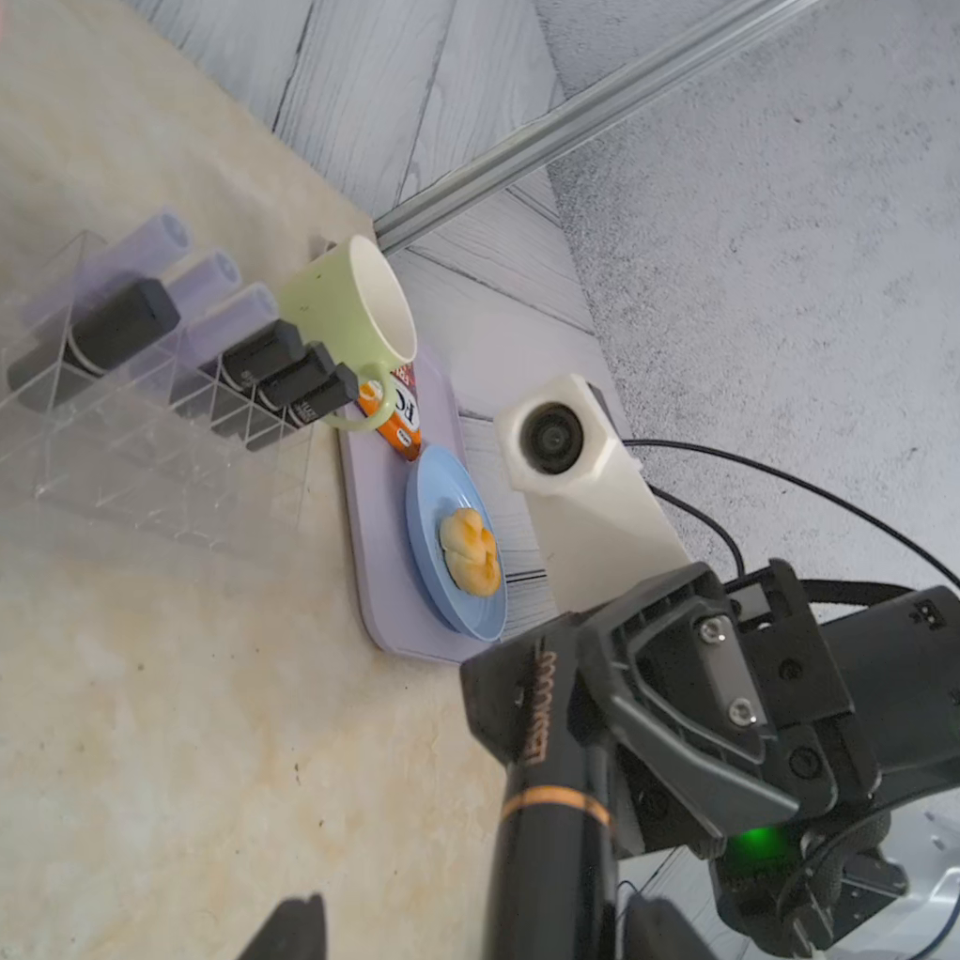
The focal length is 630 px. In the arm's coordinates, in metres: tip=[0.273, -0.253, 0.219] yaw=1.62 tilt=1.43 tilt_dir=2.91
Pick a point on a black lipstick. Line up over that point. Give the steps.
Black lipstick: at (547, 865)
Going straight down, the gripper lands at: (457, 914)
Error right in the picture ≈ 0.000 m
Error up in the picture ≈ 0.005 m
Picture right, in the arm's axes = (cos(yaw), sin(yaw)) = (cos(1.62), sin(1.62)) = (-0.049, 0.999)
Picture up, in the arm's axes = (-sin(yaw), cos(yaw)) = (-0.999, -0.049)
Move = error right × picture right + error up × picture up = 0.000 × (-0.049, 0.999) + 0.005 × (-0.999, -0.049) = (-0.005, 0.000) m
Target = tip + move = (0.273, -0.253) + (-0.005, 0.000) = (0.268, -0.253) m
Distance to move = √((-0.005)² + 0.000²) = 0.005 m
Already lined up (within 0.02 m)? 0.005 < 0.02, so yes
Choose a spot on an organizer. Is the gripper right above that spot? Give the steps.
Organizer: at (118, 467)
Going straight down, the gripper lands at: (457, 914)
Error right in the picture ≈ 0.001 m
Error up in the picture ≈ 0.219 m
Picture right, in the arm's axes = (cos(yaw), sin(yaw)) = (cos(1.62), sin(1.62)) = (-0.049, 0.999)
Picture up, in the arm's axes = (-sin(yaw), cos(yaw)) = (-0.999, -0.049)
Move = error right × picture right + error up × picture up = 0.001 × (-0.049, 0.999) + 0.219 × (-0.999, -0.049) = (-0.219, -0.010) m
Target = tip + move = (0.273, -0.253) + (-0.219, -0.010) = (0.054, -0.263) m
Distance to move = √((-0.219)² + (-0.010)²) = 0.219 m
Lined up (within 0.02 m)? 0.219 ≥ 0.02, so no
